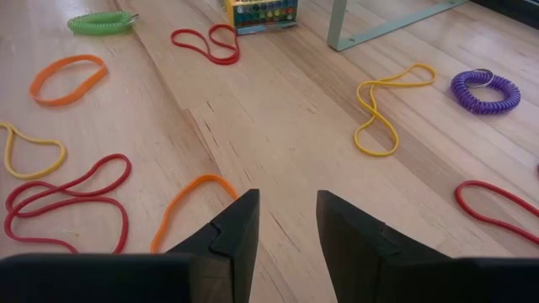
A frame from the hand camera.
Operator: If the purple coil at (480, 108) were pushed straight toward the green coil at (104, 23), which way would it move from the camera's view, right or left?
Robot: left
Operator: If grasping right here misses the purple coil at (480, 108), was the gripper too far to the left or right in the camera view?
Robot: left
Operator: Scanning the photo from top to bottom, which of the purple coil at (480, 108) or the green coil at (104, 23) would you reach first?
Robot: the green coil
